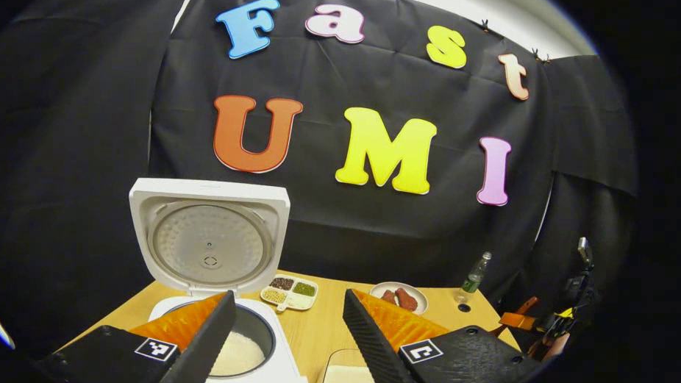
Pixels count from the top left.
(1) What is the direct line distance between the surface at 250,288 and the rice cooker seen at 230,359? Use centimetres. Reply in plain English.
Solution: Between the surface at 250,288 and the rice cooker seen at 230,359, the distance is 16.8 cm.
(2) Next: the surface at 420,197 or the rice cooker seen at 230,359, which is closer to the camera? Reply in plain English.
Solution: Measured from the camera, the closer of the surface at 420,197 and the rice cooker seen at 230,359 is the rice cooker seen at 230,359.
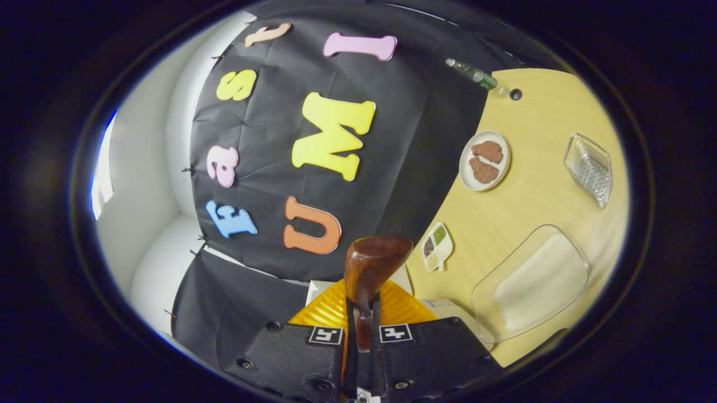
(3) What is the direct line distance between the wooden spoon seen at 369,268 and the surface at 243,183? Use centimetres. Reply in plain English.
Solution: Between the wooden spoon seen at 369,268 and the surface at 243,183, the distance is 94.0 cm.
(4) Next: the wooden spoon seen at 369,268 or the surface at 243,183, which is closer to the camera? Reply in plain English.
Solution: Measured from the camera, the closer of the wooden spoon seen at 369,268 and the surface at 243,183 is the wooden spoon seen at 369,268.
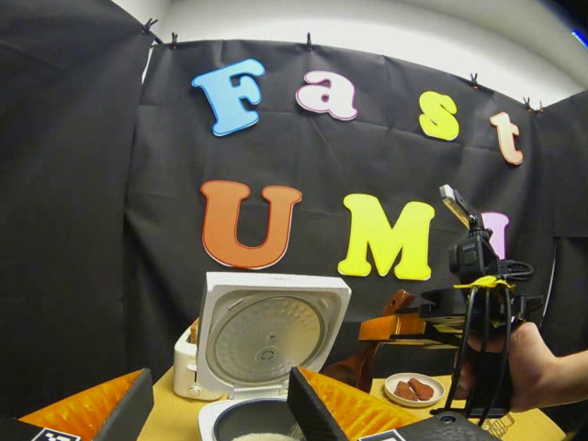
(5) What is the direct line distance between the white appliance seen at 187,363 and the surface at 435,228? Use centimetres. Reply in plain English.
Solution: Between the white appliance seen at 187,363 and the surface at 435,228, the distance is 86.9 cm.
(6) Next: the surface at 63,196 or the surface at 435,228, which is closer to the camera? Reply in plain English.
Solution: Measured from the camera, the closer of the surface at 63,196 and the surface at 435,228 is the surface at 63,196.
